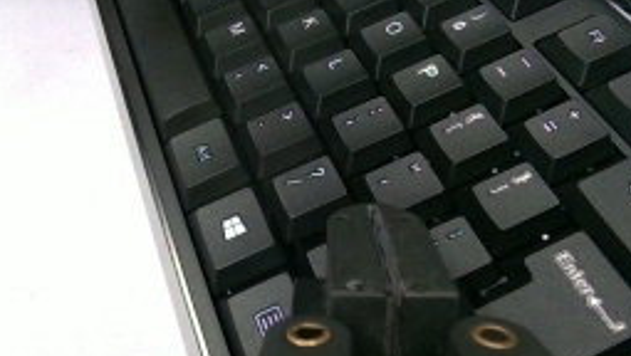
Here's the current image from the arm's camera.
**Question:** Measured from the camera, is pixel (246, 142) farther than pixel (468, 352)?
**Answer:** yes

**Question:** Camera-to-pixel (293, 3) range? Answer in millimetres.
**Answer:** 159 mm

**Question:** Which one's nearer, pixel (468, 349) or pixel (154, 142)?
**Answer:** pixel (468, 349)

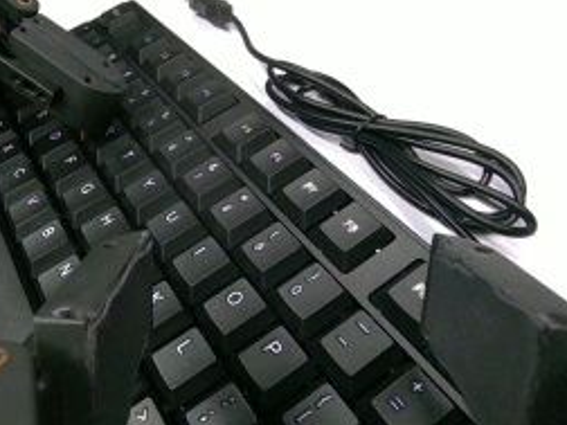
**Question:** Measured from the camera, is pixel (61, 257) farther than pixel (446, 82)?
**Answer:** no

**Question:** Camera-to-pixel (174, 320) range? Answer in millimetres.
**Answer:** 134 mm

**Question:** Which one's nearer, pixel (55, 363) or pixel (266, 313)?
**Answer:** pixel (55, 363)

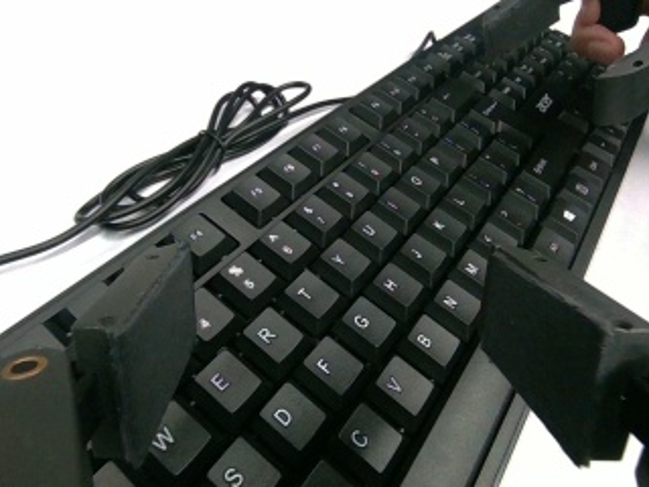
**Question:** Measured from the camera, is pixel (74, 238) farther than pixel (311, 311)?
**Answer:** yes

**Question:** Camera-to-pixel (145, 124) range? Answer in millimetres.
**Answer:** 205 mm

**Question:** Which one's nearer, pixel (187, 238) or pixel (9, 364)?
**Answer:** pixel (9, 364)

